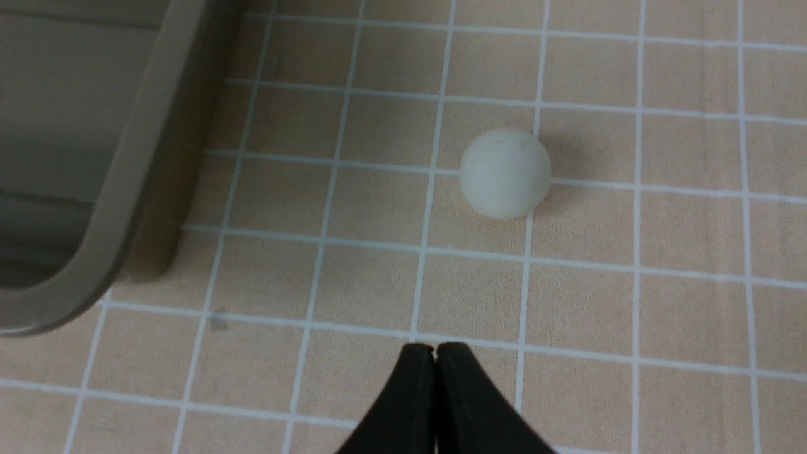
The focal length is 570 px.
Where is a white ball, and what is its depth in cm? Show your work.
Position in the image: (505, 169)
Edge pixels: (459, 173), (550, 173)
Size in pixels = 550 - 459 = 91 px
Actual size ≈ 3.8 cm
Depth = focal length * actual size / size in pixels = 570 * 3.8 / 91 = 23.8 cm
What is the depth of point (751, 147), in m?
0.271
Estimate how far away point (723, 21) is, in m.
0.291
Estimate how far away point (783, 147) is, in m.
0.270
